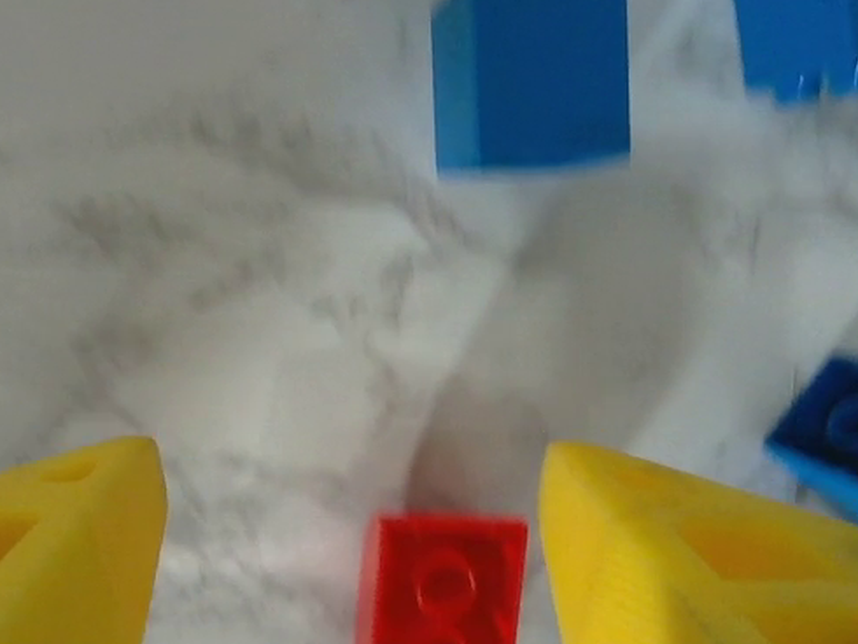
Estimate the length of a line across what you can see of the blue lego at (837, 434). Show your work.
Physical size ≈ 3.8 cm
Edges: (837, 356), (837, 506)
Size in the image = 506 - 356 = 150 px
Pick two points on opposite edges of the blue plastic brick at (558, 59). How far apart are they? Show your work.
Physical size ≈ 4.0 cm
Edges: (435, 63), (627, 57)
Size in the image = sqrt((627 - 435)^2 + (63 - 57)^2) = 192 px
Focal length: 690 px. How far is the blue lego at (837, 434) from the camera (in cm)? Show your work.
Depth = focal length * physical size / size in the image = 690 * 3.8 / 150 = 17.5 cm
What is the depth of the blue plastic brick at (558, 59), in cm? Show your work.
Depth = focal length * physical size / size in the image = 690 * 4.0 / 192 = 14.4 cm
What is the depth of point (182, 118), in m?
0.154
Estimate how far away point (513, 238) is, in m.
0.165
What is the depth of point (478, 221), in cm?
16.4
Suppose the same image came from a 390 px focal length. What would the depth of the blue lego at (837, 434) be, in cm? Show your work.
Depth = focal length * physical size / size in the image = 390 * 3.8 / 150 = 9.9 cm
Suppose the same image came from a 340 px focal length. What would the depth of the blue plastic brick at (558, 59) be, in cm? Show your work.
Depth = focal length * physical size / size in the image = 340 * 4.0 / 192 = 7.1 cm
